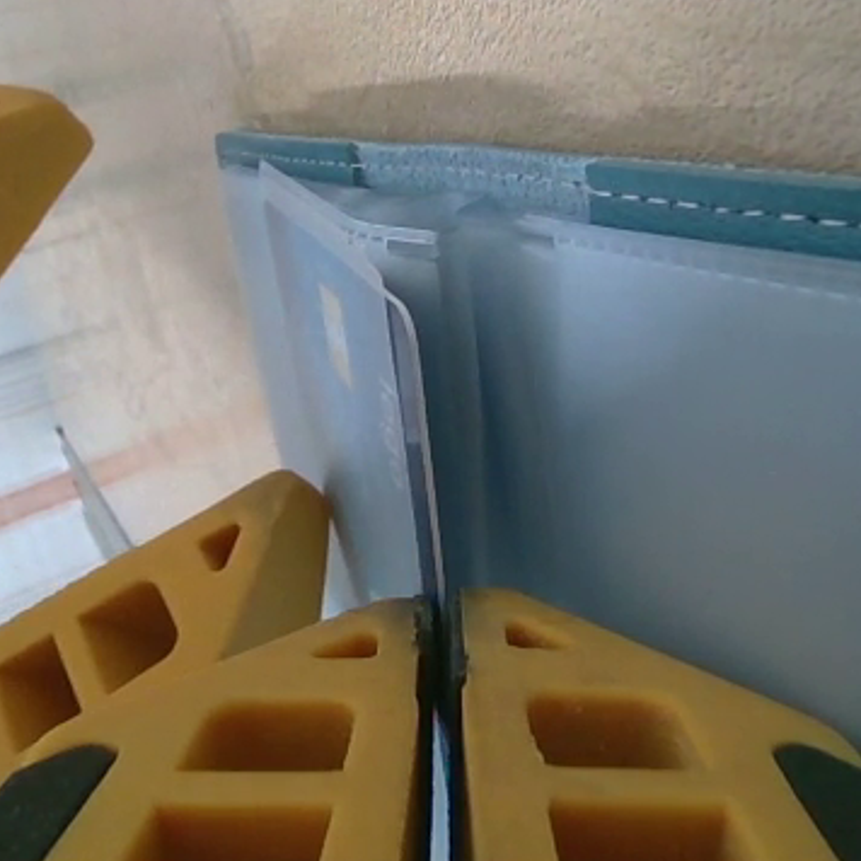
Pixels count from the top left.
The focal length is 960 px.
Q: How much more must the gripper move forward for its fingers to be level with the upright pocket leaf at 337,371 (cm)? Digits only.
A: 3.3
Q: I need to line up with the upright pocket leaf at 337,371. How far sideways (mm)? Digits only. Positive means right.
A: -14
